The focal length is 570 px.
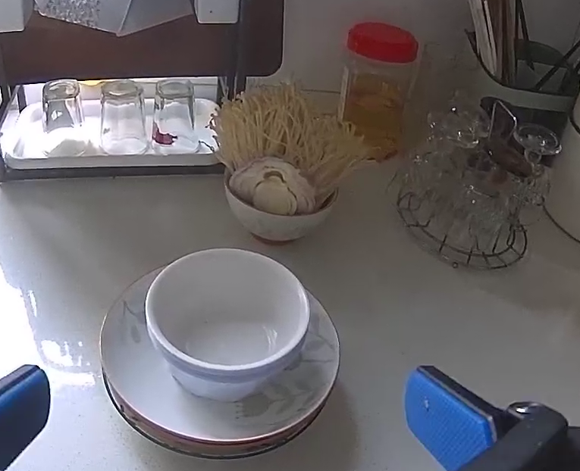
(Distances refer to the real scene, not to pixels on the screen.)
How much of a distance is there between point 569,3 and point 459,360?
57.4 cm

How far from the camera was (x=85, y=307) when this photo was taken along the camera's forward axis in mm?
493

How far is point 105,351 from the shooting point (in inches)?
16.24

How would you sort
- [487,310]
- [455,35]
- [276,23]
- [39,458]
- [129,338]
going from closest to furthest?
[39,458] < [129,338] < [487,310] < [276,23] < [455,35]

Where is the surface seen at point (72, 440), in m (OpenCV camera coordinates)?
(-0.163, 0.157, 0.391)

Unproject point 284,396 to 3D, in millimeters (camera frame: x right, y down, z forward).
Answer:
(-3, 119, 410)

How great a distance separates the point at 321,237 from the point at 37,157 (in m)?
0.34

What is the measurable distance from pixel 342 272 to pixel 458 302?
125 millimetres

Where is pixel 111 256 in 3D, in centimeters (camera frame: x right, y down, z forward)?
(-17.8, 2.1, 54.9)

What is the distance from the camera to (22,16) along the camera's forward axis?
0.50m

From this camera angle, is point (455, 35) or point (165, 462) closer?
point (165, 462)

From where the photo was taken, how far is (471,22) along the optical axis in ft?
2.40

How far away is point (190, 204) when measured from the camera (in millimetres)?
628

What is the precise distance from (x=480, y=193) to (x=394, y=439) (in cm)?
26.8

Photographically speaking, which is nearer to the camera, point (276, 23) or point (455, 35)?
point (276, 23)

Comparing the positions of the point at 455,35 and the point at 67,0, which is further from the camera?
the point at 455,35

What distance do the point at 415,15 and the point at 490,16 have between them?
125mm

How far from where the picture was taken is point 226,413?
16.05 inches

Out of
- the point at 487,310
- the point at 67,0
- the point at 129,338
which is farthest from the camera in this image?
the point at 487,310

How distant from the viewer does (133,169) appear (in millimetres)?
649

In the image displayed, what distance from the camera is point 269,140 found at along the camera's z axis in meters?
0.57

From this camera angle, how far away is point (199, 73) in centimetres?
62.6

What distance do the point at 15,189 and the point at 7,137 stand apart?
99mm
